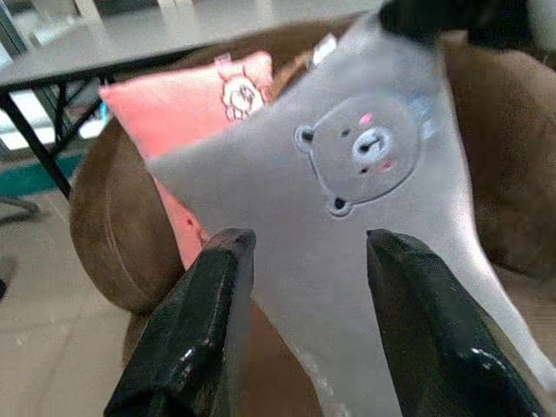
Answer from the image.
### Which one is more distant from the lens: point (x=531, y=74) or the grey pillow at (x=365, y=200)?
Point (x=531, y=74) lies farther out.

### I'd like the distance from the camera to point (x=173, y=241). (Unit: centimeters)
It's about 61.2 cm away.

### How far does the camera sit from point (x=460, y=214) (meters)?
Roughly 0.270 m.

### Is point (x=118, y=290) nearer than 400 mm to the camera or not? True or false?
false

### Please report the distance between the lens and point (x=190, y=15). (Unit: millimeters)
It's roughly 1050 mm from the lens.

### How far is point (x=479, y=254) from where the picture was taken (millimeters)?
The camera is 276 mm from point (x=479, y=254).

